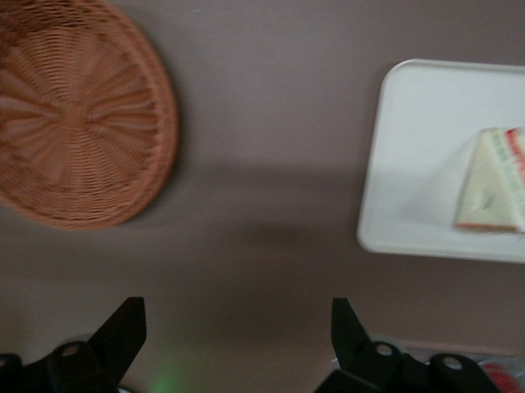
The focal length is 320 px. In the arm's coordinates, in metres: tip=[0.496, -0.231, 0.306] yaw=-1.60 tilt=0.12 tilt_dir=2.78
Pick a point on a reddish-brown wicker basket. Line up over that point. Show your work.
Reddish-brown wicker basket: pixel (75, 107)
Spot straight below the gripper: (263, 178)
Offset right in the image ≈ -0.249 m
Offset up in the image ≈ 0.100 m
Image right, in the arm's axes = (cos(yaw), sin(yaw)) = (cos(-1.60), sin(-1.60)) = (-0.029, -1.000)
Image up, in the arm's axes = (-sin(yaw), cos(yaw)) = (1.000, -0.029)
Move = offset right × image right + offset up × image up = -0.249 × (-0.029, -1.000) + 0.100 × (1.000, -0.029) = (0.107, 0.246) m
Goal = tip + move = (0.496, -0.231) + (0.107, 0.246) = (0.603, 0.015) m
Distance to move = √(0.107² + 0.246²) = 0.268 m
Lined up already (within 0.02 m)? 0.268 ≥ 0.02, so no
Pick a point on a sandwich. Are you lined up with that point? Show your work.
Sandwich: pixel (494, 192)
Spot straight below the gripper: (263, 178)
Offset right in the image ≈ 0.327 m
Offset up in the image ≈ -0.020 m
Image right, in the arm's axes = (cos(yaw), sin(yaw)) = (cos(-1.60), sin(-1.60)) = (-0.029, -1.000)
Image up, in the arm's axes = (-sin(yaw), cos(yaw)) = (1.000, -0.029)
Move = offset right × image right + offset up × image up = 0.327 × (-0.029, -1.000) + (-0.020) × (1.000, -0.029) = (-0.029, -0.326) m
Goal = tip + move = (0.496, -0.231) + (-0.029, -0.326) = (0.467, -0.557) m
Distance to move = √((-0.029)² + (-0.326)²) = 0.327 m
Lined up (within 0.02 m)? 0.327 ≥ 0.02, so no
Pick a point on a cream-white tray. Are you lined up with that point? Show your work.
Cream-white tray: pixel (426, 164)
Spot straight below the gripper: (263, 178)
Offset right in the image ≈ 0.228 m
Offset up in the image ≈ 0.020 m
Image right, in the arm's axes = (cos(yaw), sin(yaw)) = (cos(-1.60), sin(-1.60)) = (-0.029, -1.000)
Image up, in the arm's axes = (-sin(yaw), cos(yaw)) = (1.000, -0.029)
Move = offset right × image right + offset up × image up = 0.228 × (-0.029, -1.000) + 0.020 × (1.000, -0.029) = (0.013, -0.229) m
Goal = tip + move = (0.496, -0.231) + (0.013, -0.229) = (0.509, -0.460) m
Distance to move = √(0.013² + (-0.229)²) = 0.229 m
Lined up (within 0.02 m)? 0.229 ≥ 0.02, so no
